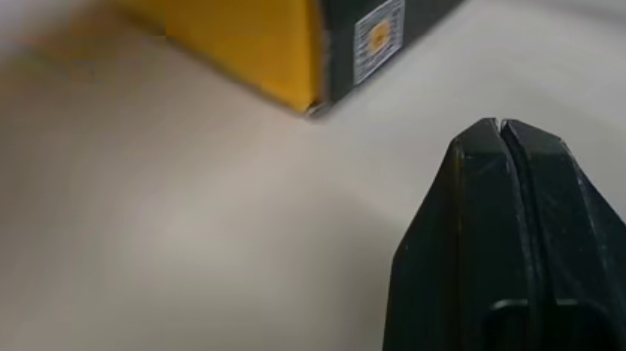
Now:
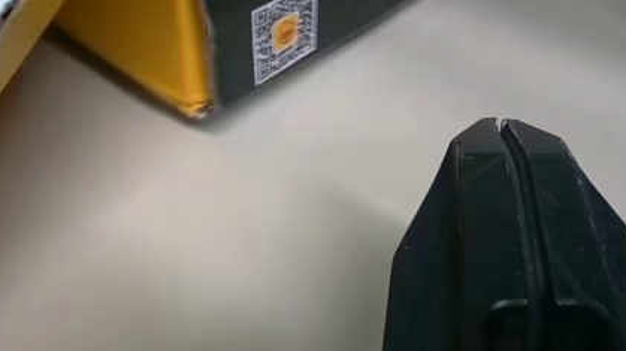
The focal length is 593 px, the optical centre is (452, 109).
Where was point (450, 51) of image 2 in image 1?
[508, 39]
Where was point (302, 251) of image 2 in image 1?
[389, 201]
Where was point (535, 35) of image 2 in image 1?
[583, 26]
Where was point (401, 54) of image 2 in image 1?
[465, 41]
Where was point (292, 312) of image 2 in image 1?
[383, 248]
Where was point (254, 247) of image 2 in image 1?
[351, 196]
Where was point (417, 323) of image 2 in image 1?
on the gripper
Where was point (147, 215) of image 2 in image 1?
[263, 169]
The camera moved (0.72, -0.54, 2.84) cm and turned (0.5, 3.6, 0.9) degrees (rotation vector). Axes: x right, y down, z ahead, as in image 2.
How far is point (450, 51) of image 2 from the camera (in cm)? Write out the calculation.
In image 1: (508, 39)
Lens distortion: small
Corrected for the turn = (508, 39) rotated by (-0.5, -3.6, -0.9) degrees = (469, 44)
Disparity in x = 469 - 450 = 19 px
Pixels from centre = 469 - 452 = 17 px
Depth = (focal length * move right - pixels from centre * move ahead) / disparity = (593 * 0.72 - 17 * 2.84) / 19 = (426.96 - 48.28) / 19 = 378.68 / 19 = 19.9 cm
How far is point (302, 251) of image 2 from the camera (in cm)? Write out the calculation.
In image 1: (389, 201)
Lens distortion: small
Corrected for the turn = (389, 201) rotated by (-0.5, -3.6, -0.9) degrees = (352, 208)
Disparity in x = 352 - 302 = 50 px
Pixels from centre = 352 - 452 = -100 px
Depth = (focal length * move right - pixels from centre * move ahead) / disparity = (593 * 0.72 - (-100) * 2.84) / 50 = (426.96 - (-284)) / 50 = 710.96 / 50 = 14.2 cm
